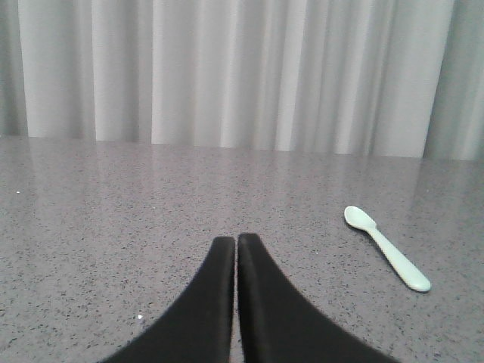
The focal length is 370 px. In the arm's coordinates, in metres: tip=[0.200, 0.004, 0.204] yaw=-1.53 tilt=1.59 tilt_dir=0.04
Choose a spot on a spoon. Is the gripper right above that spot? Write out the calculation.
Spoon: pixel (386, 246)
Going straight down, the gripper lands: below the picture
Gap right in the picture ≈ 0.172 m
Gap up in the picture ≈ 0.236 m
Picture right, in the arm's axes = (cos(yaw), sin(yaw)) = (cos(-1.53), sin(-1.53)) = (0.041, -0.999)
Picture up, in the arm's axes = (-sin(yaw), cos(yaw)) = (0.999, 0.041)
Move = gap right × picture right + gap up × picture up = 0.172 × (0.041, -0.999) + 0.236 × (0.999, 0.041) = (0.243, -0.162) m
Goal = tip + move = (0.200, 0.004) + (0.243, -0.162) = (0.443, -0.158) m
Length of the move = √(0.243² + (-0.162)²) = 0.292 m
Lined up (within 0.02 m)? 0.292 ≥ 0.02, so no
